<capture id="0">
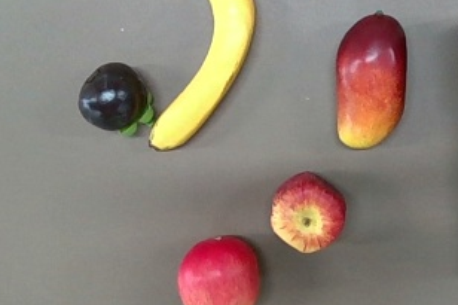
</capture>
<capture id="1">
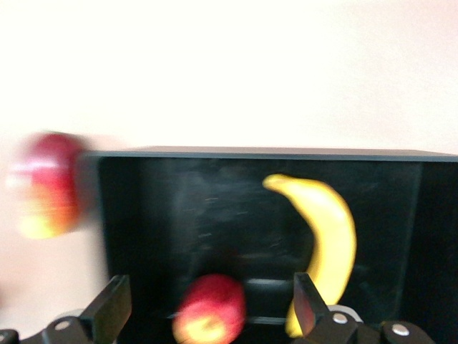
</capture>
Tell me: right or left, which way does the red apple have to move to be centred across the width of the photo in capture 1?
Right.
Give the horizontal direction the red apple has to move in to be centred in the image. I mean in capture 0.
Left.
